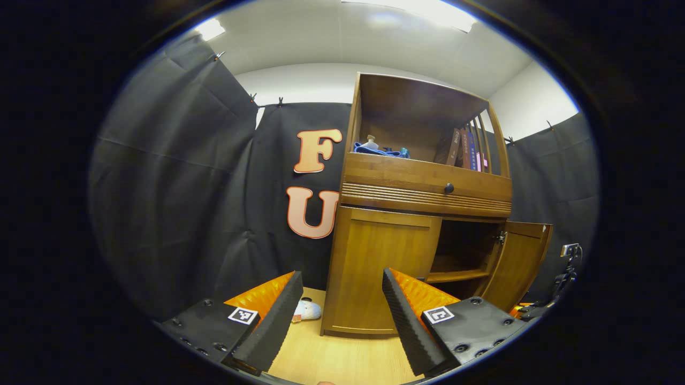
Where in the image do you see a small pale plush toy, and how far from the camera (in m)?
(305, 310), 0.555 m

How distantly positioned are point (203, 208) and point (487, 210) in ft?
3.67

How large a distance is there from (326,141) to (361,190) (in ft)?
2.25

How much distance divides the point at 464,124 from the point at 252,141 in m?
1.30

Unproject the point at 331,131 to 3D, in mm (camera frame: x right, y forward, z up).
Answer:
(-65, 1003, 449)

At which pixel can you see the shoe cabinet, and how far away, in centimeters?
(423, 213), 40.8 centimeters

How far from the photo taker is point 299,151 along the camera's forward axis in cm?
100.3

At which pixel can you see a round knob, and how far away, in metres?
[449, 188], 0.385 metres

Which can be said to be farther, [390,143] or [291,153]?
[291,153]

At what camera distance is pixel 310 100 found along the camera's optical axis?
1.13m

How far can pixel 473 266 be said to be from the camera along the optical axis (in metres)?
0.47

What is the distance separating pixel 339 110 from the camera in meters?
1.04

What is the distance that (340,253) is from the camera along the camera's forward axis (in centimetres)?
42.7

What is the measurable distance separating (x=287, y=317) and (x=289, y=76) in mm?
1786

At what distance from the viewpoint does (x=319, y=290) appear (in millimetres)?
930

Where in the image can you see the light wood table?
[338,363]

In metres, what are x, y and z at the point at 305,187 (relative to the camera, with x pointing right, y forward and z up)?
(-0.209, 0.972, 0.050)

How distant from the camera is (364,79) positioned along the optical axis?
56.2 centimetres

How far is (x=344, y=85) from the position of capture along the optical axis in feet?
3.72

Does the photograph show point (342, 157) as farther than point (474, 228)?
Yes
